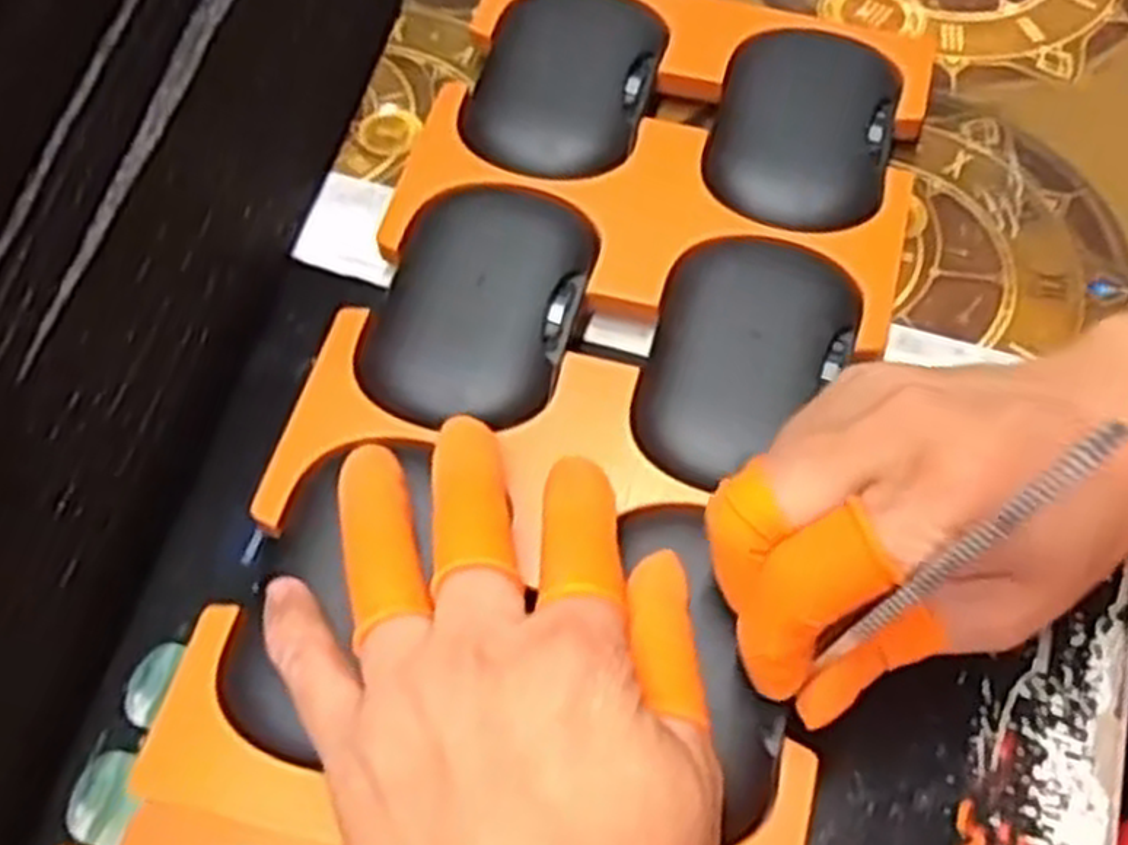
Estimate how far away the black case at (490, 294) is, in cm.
32.4
